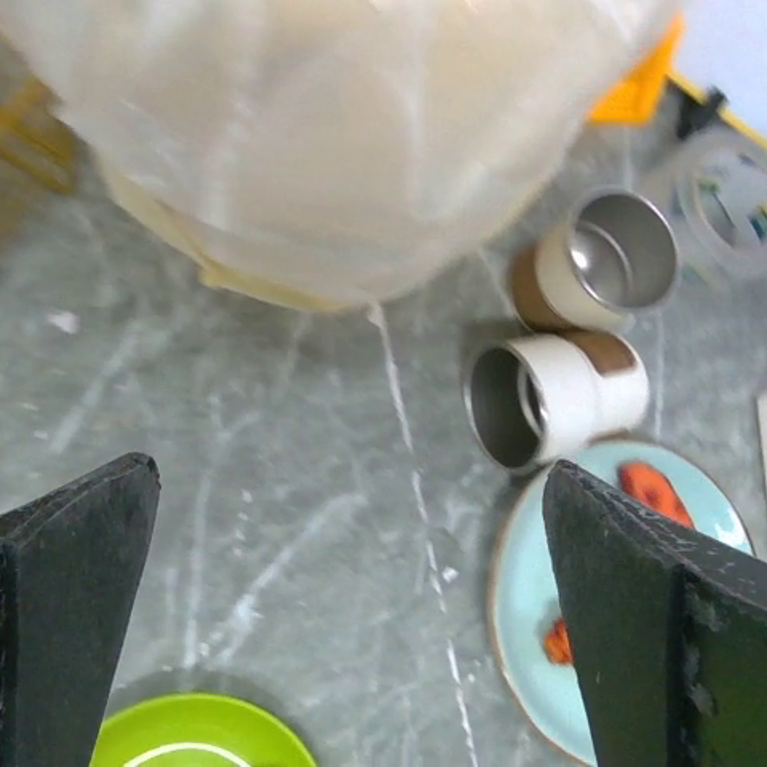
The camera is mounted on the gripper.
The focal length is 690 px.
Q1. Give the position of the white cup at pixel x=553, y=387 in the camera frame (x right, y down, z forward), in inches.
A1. 3.8, 0.0, 14.6

